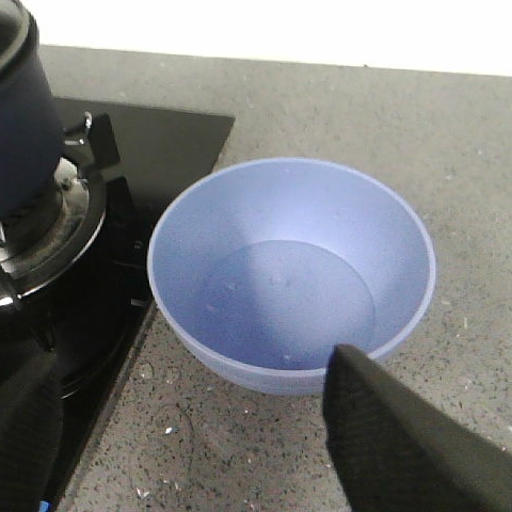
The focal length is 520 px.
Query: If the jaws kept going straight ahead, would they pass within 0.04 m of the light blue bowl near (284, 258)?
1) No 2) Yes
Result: 1)
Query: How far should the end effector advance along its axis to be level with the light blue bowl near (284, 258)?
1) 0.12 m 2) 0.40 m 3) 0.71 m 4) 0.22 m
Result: 4)
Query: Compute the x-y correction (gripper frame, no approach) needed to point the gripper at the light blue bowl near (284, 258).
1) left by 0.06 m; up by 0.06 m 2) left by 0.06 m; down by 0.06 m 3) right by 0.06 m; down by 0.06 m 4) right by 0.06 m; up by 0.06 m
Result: 3)
